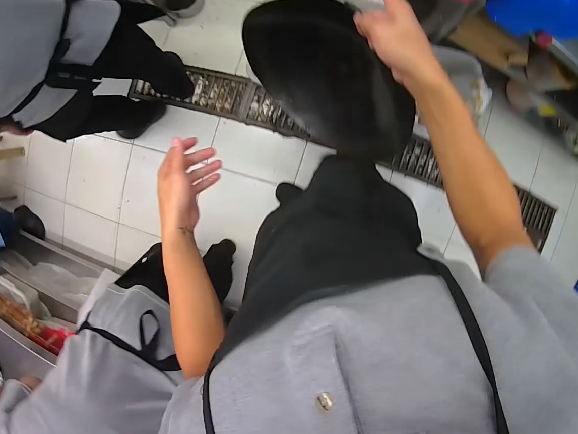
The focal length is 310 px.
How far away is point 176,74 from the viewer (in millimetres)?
1258

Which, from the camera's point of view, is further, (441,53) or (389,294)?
(441,53)

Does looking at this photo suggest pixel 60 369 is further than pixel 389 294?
Yes

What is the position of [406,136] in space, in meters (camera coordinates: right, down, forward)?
(0.197, -0.137, 0.484)

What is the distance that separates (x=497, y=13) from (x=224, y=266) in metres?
1.251

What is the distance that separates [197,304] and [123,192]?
4.044ft

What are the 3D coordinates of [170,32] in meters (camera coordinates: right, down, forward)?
(-0.574, -0.880, 1.204)

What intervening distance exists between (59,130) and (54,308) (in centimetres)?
68.0

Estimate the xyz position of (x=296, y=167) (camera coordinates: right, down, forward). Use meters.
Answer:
(0.034, -0.214, 1.342)

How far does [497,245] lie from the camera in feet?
0.955

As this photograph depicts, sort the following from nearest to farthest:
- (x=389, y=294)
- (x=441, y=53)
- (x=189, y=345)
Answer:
(x=389, y=294) < (x=189, y=345) < (x=441, y=53)

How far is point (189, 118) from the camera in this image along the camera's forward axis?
1312 millimetres

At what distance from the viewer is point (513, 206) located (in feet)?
0.932

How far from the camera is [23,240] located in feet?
4.401

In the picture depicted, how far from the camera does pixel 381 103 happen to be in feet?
1.634

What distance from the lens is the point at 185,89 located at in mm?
1288

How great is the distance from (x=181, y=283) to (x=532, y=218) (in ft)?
5.844

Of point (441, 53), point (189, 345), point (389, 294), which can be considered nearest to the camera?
point (389, 294)

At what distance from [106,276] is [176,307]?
833 mm

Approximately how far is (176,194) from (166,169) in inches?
1.62

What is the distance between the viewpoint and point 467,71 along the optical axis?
758mm

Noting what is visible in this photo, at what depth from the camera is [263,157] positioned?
1420 millimetres
